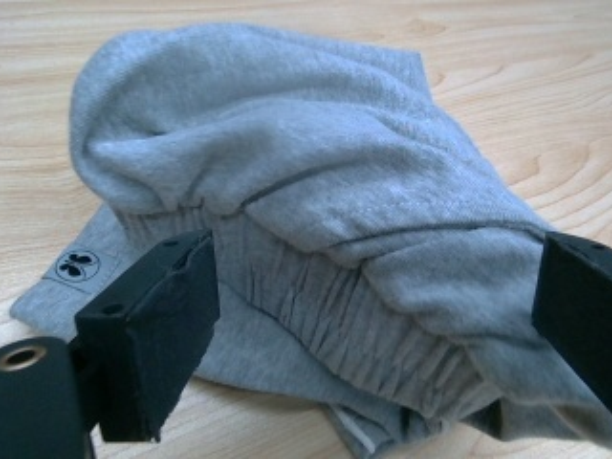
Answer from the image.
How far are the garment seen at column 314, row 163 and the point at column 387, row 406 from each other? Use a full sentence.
distance from the garment seen at column 314, row 163 to the point at column 387, row 406 is roughly 10.0 cm
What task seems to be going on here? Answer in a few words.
Probably picking up or folding clothing
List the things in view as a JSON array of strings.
["grey garment", "black round logo", "light wood-grain surface", "dark gripper jaws"]
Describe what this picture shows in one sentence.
A crumpled grey piece of clothing with a gathered elastic band and a small black logo lies on a light wood-grain surface, with dark gripper jaws at the left and right edges.
